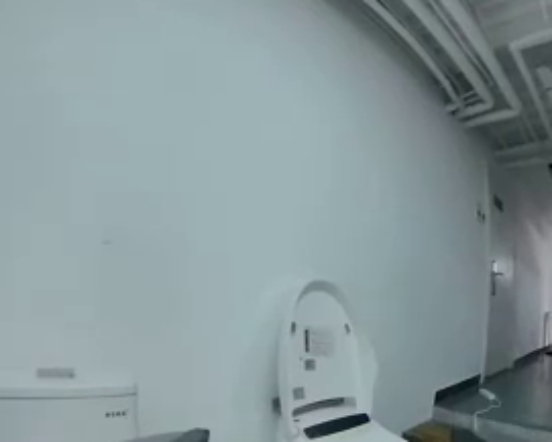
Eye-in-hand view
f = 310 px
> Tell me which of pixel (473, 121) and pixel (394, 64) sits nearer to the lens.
pixel (394, 64)
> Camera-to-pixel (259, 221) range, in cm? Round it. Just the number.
106
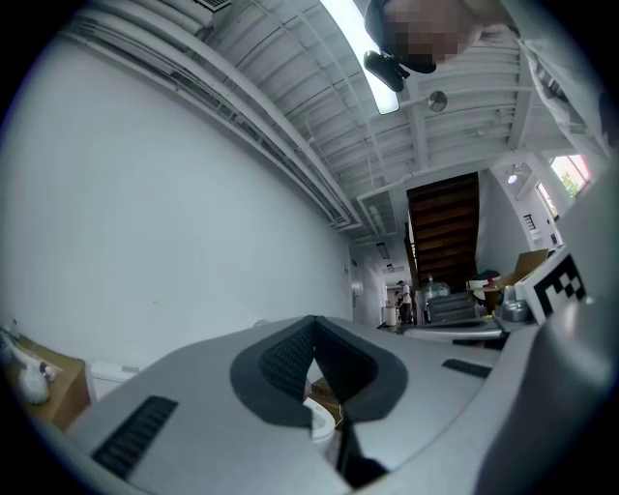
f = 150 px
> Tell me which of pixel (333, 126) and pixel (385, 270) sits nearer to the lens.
pixel (333, 126)
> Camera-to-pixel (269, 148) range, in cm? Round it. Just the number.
133
